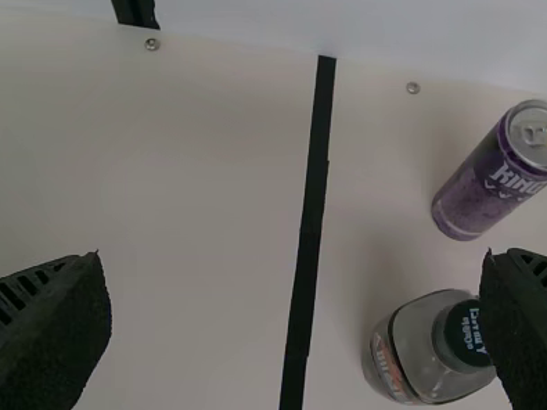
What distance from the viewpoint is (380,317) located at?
452mm

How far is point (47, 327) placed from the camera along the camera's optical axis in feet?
0.278

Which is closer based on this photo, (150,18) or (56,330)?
(56,330)

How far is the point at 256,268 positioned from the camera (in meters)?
0.463

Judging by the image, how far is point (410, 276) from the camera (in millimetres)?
467

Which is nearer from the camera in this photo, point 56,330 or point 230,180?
point 56,330

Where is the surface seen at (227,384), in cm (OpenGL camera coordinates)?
(-3.5, -14.1, -42.7)

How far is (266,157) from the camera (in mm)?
502

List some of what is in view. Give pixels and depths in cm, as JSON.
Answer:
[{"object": "bottle", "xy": [431, 352], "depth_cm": 30.6}]

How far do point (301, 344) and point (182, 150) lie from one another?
0.201m

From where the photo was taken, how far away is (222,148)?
0.502 m

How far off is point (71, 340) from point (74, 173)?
42.0 centimetres

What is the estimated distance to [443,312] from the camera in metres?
0.299

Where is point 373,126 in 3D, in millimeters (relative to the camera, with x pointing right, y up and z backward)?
(96, 75, -520)

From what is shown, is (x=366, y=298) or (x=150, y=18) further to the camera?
(x=150, y=18)

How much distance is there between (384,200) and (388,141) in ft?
0.198

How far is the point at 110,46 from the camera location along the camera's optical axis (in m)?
0.537

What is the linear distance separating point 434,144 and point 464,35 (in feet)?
0.338
